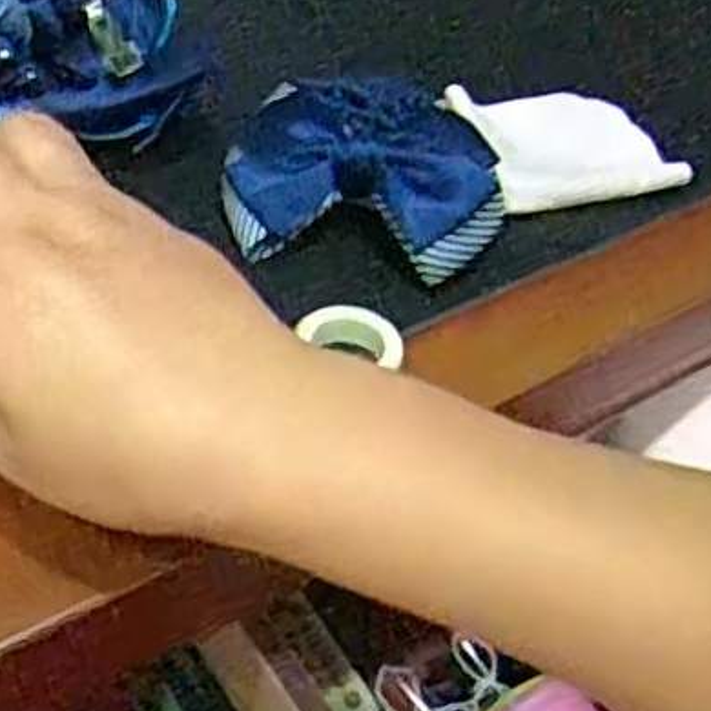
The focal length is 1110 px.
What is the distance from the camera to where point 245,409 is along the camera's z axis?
27.2cm

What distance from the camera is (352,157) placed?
0.40 meters

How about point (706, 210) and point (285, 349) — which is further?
point (706, 210)

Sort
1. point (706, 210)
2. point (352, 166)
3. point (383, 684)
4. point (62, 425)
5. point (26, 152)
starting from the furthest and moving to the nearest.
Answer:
point (706, 210) > point (383, 684) > point (352, 166) > point (26, 152) > point (62, 425)

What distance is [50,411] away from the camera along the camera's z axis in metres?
0.27

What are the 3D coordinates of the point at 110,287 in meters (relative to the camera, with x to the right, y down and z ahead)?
(-0.062, -0.017, 0.279)

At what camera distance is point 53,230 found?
287 millimetres

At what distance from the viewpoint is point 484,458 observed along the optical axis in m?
0.27

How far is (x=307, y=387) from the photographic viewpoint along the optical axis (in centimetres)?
27.6

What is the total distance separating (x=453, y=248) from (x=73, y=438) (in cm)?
18.0

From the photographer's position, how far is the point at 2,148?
0.986 feet

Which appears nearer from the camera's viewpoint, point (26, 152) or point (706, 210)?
point (26, 152)

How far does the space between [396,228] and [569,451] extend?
15.0 centimetres

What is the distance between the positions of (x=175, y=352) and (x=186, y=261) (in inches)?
1.30

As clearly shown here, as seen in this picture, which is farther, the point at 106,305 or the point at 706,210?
the point at 706,210

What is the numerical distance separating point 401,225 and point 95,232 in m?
0.14

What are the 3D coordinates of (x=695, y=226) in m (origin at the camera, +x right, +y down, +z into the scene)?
(0.157, -0.060, 0.522)

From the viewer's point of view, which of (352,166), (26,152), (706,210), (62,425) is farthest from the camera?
(706,210)

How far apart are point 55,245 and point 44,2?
0.23 meters

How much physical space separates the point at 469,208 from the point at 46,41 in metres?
0.20

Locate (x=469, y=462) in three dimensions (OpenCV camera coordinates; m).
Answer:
(0.027, 0.025, 0.271)

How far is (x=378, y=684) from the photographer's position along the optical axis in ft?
1.55

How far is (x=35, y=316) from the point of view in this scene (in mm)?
270
